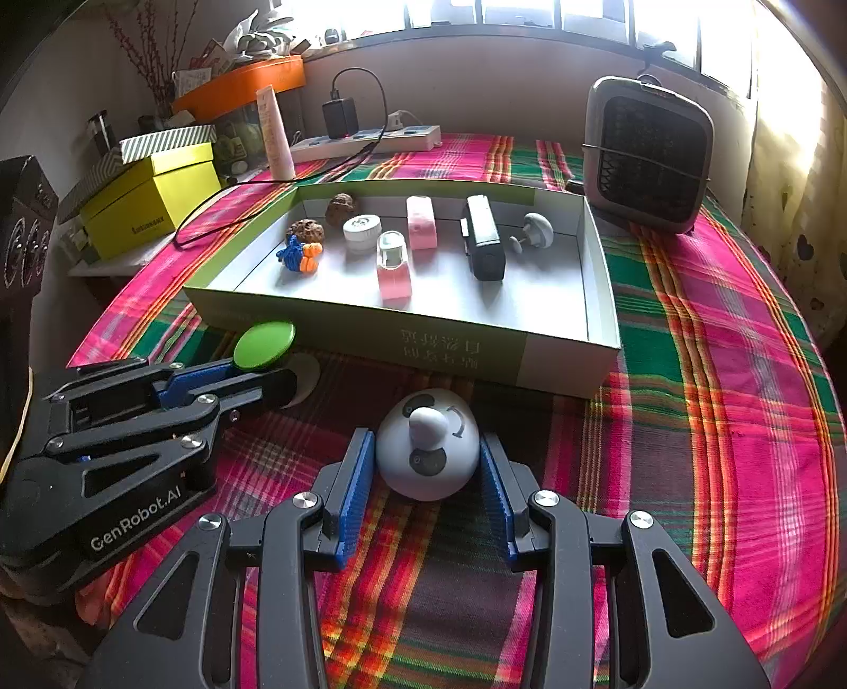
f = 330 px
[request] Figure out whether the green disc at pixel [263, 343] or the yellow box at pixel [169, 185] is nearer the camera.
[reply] The green disc
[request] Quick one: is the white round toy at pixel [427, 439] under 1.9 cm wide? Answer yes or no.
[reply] No
